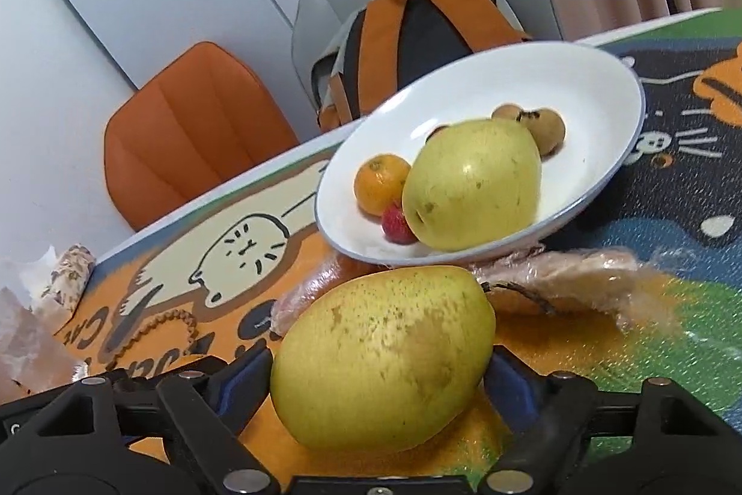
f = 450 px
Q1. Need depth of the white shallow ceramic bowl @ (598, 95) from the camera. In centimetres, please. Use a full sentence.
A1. Looking through the camera, the white shallow ceramic bowl @ (598, 95) is about 23.4 centimetres away.

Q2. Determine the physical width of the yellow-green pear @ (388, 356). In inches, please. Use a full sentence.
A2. The yellow-green pear @ (388, 356) measures 2.4 inches across.

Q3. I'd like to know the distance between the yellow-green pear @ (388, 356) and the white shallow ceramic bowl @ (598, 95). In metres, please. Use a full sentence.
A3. The 3D distance between the yellow-green pear @ (388, 356) and the white shallow ceramic bowl @ (598, 95) comes to 0.210 metres.

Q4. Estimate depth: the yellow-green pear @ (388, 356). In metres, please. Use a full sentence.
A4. Along the camera's viewing axis, the yellow-green pear @ (388, 356) is 0.114 metres out.

